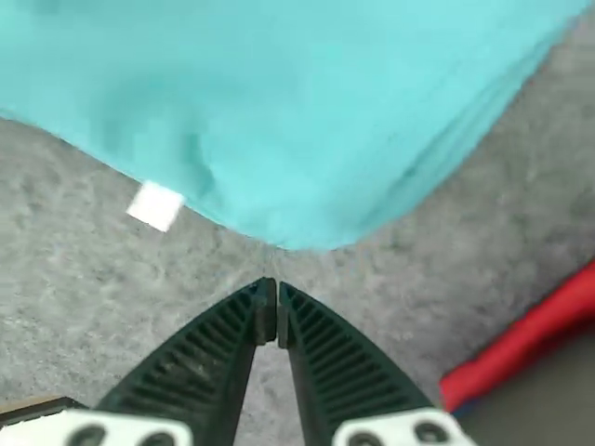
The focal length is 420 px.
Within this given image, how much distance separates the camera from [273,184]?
0.173m

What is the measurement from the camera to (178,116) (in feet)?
0.534

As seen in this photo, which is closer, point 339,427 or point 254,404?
point 339,427

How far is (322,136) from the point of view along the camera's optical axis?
164 millimetres

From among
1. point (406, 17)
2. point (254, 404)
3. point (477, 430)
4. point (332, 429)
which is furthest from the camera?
point (254, 404)

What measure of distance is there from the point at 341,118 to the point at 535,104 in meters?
0.073

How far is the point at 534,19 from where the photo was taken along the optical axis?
0.474 ft

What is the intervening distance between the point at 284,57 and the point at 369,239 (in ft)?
0.277

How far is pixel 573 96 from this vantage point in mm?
156

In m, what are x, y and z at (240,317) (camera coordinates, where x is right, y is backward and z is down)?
(-0.018, -0.113, 0.025)

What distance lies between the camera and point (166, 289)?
20.4cm

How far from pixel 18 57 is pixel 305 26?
105 millimetres

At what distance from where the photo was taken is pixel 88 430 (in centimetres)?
7.1

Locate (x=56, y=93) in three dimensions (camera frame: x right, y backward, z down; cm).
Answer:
(-9.4, -15.8, -4.9)

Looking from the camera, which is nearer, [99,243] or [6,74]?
[6,74]

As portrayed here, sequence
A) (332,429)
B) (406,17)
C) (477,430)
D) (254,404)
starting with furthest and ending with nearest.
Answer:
(254,404) → (477,430) → (406,17) → (332,429)

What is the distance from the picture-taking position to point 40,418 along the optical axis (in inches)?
9.57

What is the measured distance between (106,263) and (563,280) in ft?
0.698

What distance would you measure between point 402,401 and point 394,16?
124 millimetres

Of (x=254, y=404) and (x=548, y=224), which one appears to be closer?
(x=548, y=224)

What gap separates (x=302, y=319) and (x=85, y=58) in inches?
4.86

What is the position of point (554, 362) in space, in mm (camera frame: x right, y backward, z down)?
(97, -164, 54)

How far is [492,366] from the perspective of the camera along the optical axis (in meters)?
0.201
